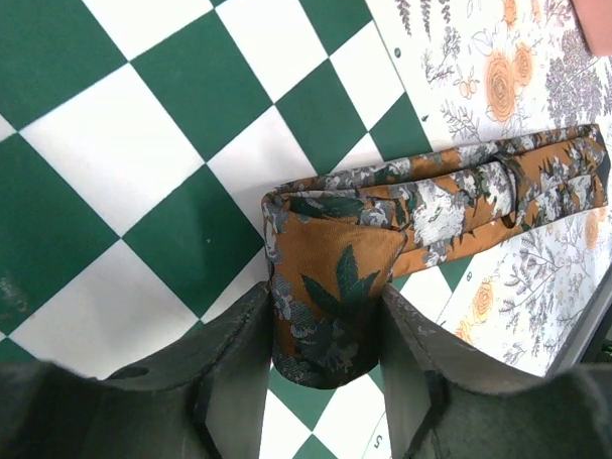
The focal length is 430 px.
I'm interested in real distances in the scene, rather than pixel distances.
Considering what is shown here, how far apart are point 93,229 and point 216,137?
0.050 m

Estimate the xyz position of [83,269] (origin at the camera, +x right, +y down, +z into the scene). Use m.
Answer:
(-0.063, 0.011, 0.125)

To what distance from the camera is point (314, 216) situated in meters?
0.121

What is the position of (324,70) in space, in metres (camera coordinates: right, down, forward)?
(0.008, -0.066, 0.181)

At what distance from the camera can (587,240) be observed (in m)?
0.404

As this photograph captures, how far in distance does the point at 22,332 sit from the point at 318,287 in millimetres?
78

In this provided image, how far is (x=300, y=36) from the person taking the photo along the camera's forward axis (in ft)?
0.569

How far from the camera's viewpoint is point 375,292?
0.405 ft

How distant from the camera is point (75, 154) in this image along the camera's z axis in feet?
0.405

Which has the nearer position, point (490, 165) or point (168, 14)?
point (168, 14)

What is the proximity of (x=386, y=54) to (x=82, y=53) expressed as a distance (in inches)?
5.32

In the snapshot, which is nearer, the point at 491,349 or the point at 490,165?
the point at 490,165

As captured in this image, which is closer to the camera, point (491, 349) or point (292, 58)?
point (292, 58)

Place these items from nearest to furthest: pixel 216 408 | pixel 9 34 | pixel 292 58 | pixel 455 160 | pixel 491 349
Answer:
pixel 216 408
pixel 9 34
pixel 292 58
pixel 455 160
pixel 491 349

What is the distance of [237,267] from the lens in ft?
0.515

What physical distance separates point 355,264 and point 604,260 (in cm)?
44.8

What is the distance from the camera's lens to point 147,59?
13.5cm

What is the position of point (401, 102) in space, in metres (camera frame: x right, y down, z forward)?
(0.048, -0.063, 0.215)

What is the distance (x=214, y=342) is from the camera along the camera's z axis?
0.302 feet

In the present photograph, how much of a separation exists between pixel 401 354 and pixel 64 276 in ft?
0.306

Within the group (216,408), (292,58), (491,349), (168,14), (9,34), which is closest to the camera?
(216,408)

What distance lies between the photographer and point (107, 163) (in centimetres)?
12.9

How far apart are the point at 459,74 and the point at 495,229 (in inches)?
3.70
